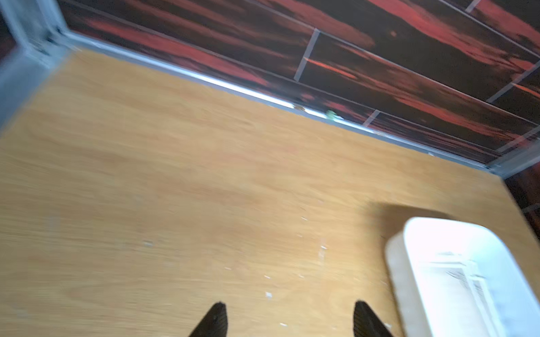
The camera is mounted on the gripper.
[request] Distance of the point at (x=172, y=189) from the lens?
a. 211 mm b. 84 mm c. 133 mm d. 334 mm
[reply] d.
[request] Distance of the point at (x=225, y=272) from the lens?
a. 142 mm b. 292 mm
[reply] b.
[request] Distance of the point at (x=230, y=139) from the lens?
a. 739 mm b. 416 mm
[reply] b.
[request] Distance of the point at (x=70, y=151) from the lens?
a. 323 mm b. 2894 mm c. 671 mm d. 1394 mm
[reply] a.
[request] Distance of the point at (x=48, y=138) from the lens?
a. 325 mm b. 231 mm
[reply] a.
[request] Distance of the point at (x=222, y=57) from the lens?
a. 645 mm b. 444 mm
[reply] b.
